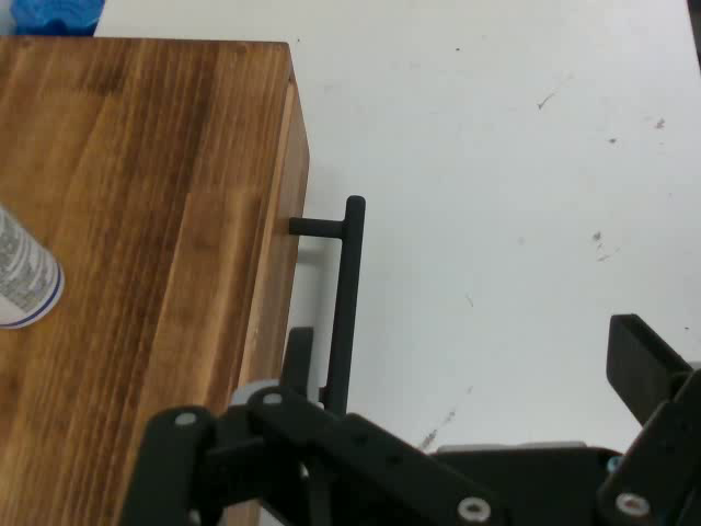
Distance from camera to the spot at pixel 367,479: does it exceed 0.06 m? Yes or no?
yes
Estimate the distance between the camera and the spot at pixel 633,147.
0.574 m
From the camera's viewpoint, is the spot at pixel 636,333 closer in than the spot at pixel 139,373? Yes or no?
yes
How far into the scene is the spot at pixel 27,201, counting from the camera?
0.417 m
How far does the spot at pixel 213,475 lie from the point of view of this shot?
0.125 m
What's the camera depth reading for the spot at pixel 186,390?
0.362 m
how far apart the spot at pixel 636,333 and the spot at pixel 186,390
0.258 m
